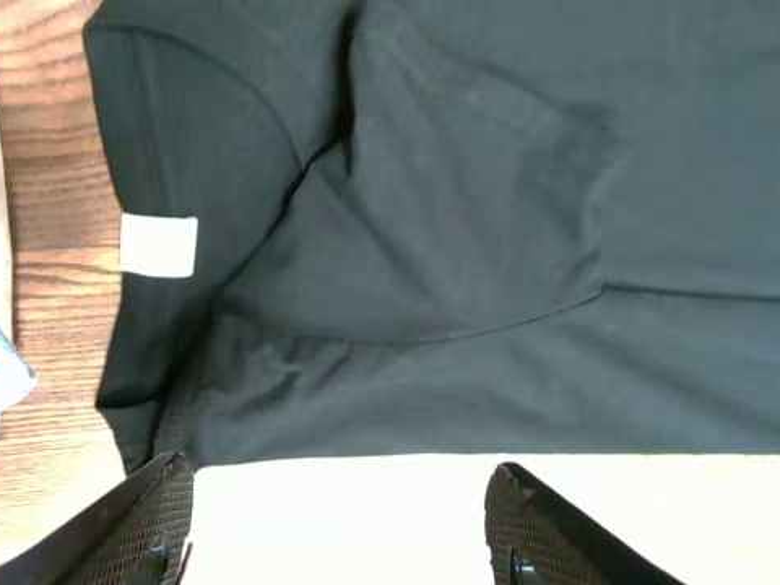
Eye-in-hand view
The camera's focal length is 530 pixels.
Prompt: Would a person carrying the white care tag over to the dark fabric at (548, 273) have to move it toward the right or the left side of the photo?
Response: right

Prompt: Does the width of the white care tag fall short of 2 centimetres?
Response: no

